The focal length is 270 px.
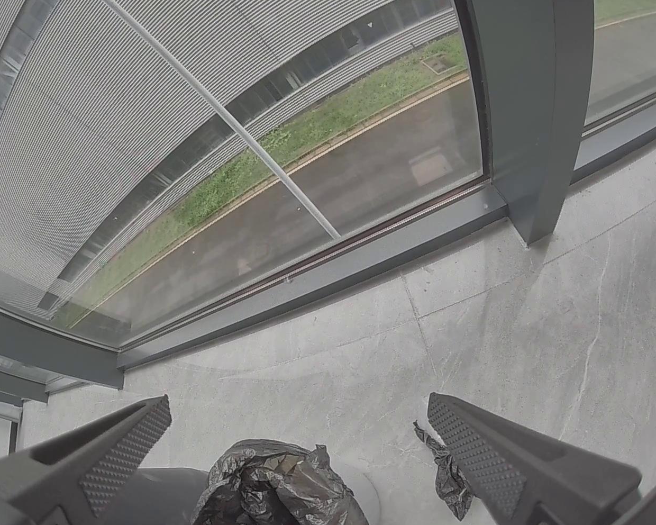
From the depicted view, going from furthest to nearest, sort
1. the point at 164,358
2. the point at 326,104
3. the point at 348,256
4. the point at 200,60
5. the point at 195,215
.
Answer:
1. the point at 164,358
2. the point at 348,256
3. the point at 195,215
4. the point at 326,104
5. the point at 200,60

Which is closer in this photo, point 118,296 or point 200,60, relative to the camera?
point 200,60

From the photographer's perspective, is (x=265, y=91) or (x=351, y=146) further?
(x=351, y=146)

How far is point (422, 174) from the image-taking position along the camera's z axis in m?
0.515

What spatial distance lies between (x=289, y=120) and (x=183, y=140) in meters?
0.163

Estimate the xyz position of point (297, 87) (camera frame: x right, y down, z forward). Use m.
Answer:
(-0.037, -0.241, 0.337)

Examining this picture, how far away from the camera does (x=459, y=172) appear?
1.723ft

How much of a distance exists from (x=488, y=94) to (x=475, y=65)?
50 millimetres

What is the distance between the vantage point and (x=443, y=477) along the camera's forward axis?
0.350 m

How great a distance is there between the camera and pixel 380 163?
18.73 inches

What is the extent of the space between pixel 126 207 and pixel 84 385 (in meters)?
1.358

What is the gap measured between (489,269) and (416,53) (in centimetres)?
40.1

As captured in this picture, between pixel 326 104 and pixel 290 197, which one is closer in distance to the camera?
pixel 326 104

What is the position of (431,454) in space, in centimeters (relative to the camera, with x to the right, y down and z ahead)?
(19.1, 33.7, 41.7)

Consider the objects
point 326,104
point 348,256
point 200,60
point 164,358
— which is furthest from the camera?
point 164,358

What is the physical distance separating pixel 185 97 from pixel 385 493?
724 millimetres

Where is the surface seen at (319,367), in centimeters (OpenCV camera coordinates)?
(-1.6, 23.0, 58.3)

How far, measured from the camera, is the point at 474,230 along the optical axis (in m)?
0.542

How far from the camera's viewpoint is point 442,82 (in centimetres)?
36.6

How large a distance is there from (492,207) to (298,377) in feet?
1.791

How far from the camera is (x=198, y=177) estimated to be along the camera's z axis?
417mm

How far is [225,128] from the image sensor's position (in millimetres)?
361

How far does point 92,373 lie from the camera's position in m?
0.772
